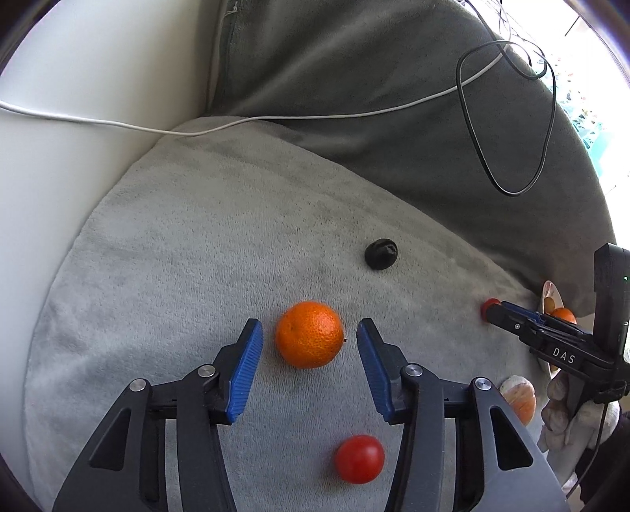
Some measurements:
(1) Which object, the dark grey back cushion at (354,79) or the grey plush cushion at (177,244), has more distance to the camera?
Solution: The dark grey back cushion.
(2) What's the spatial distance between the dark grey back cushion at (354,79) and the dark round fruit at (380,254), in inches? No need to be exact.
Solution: 6 inches.
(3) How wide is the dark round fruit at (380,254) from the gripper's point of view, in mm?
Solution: 25 millimeters.
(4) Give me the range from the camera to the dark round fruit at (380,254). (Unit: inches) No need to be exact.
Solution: 7 inches.
